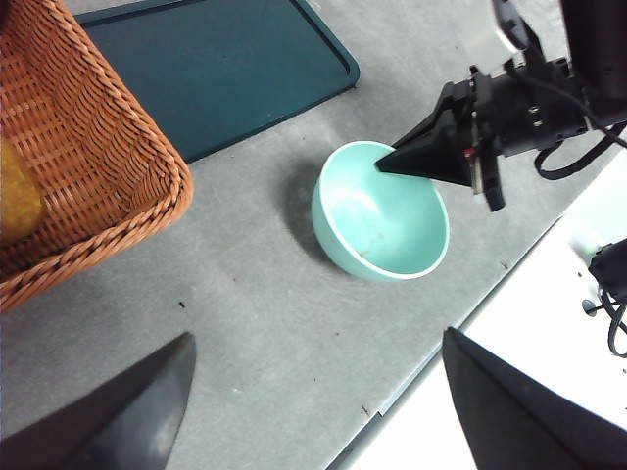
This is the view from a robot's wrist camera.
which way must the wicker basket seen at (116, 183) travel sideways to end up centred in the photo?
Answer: right
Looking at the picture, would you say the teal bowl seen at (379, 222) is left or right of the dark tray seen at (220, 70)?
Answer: right
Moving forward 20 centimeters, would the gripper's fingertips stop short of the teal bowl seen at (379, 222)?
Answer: Yes.
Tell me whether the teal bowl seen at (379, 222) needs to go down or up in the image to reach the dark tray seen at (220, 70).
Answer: up
